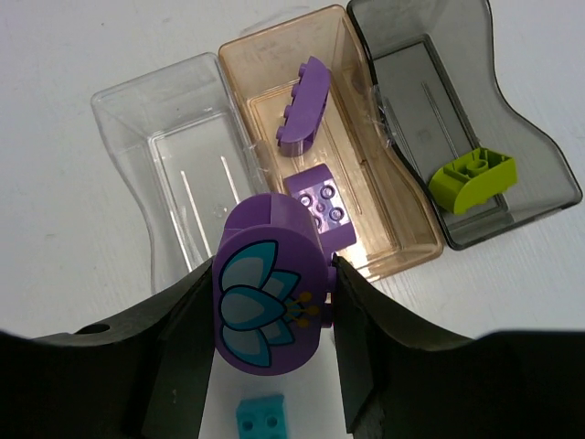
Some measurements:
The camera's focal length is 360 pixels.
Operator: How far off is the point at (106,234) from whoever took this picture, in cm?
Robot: 26.8 cm
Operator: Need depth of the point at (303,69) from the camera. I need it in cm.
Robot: 24.1 cm
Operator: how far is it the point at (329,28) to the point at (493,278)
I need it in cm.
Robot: 20.5 cm
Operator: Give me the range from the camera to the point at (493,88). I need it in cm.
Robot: 22.9 cm
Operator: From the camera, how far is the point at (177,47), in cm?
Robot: 28.2 cm
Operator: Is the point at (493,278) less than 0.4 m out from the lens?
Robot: yes
